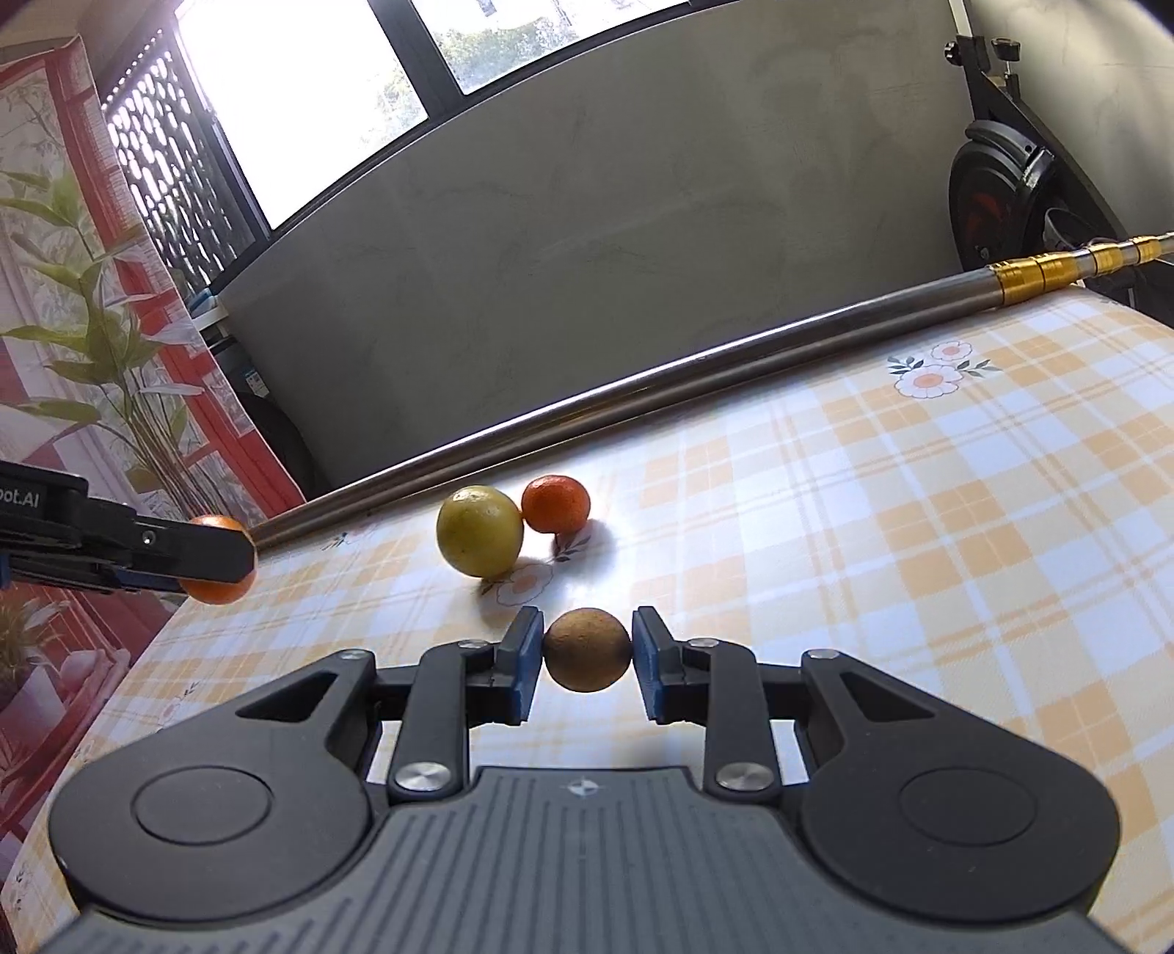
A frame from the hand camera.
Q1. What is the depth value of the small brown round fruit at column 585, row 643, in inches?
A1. 5.2

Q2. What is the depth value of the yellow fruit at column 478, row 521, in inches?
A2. 10.3

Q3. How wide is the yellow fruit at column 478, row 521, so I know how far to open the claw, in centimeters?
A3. 4.4

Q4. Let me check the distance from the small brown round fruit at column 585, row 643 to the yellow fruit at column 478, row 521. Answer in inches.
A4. 5.6

